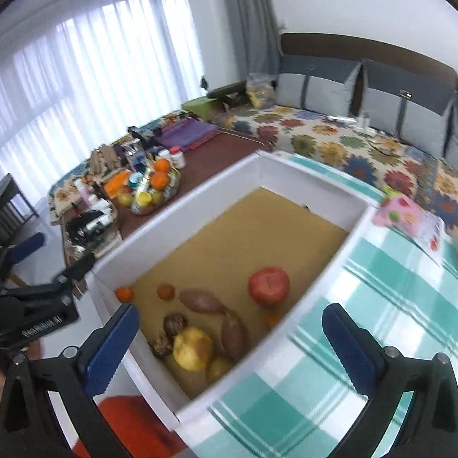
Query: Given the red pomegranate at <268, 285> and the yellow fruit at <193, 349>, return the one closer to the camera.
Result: the yellow fruit
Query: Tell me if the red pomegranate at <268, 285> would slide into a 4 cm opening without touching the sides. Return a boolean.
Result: false
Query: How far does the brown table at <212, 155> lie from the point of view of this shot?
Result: 88.4 cm
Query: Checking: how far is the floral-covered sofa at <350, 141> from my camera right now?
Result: 82.8 cm
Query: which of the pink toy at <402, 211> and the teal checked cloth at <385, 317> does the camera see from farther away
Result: the pink toy
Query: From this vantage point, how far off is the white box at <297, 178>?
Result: 45.8 cm
